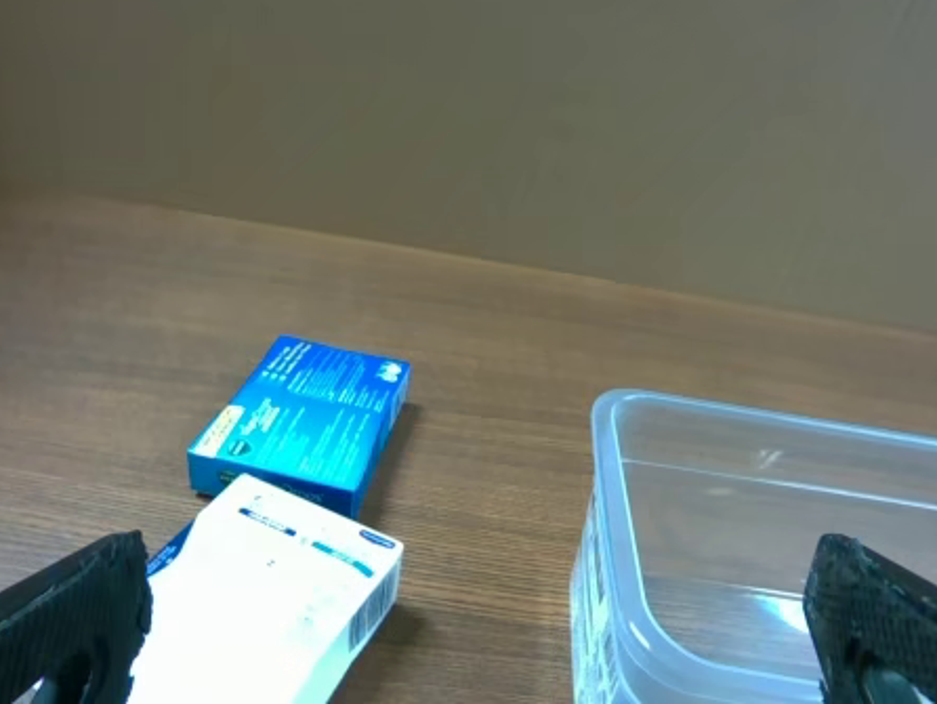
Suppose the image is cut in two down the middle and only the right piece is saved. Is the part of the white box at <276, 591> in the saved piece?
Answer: No
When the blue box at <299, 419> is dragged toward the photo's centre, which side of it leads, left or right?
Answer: Right
